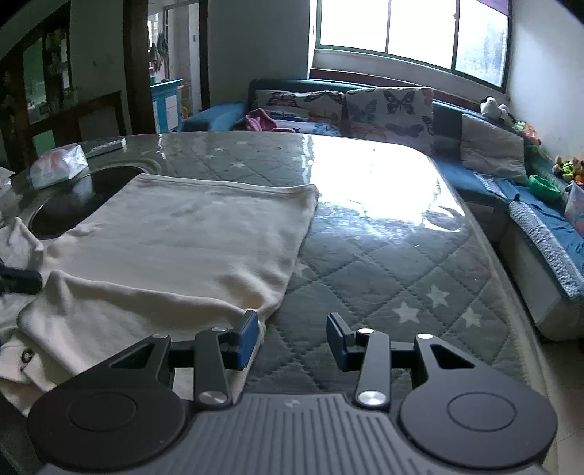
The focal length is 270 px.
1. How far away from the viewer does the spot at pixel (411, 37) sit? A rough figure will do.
1.8 metres.
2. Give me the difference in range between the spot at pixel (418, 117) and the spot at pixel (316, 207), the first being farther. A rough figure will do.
1.2 metres.
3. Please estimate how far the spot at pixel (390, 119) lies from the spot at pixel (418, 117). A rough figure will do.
0.2 metres.
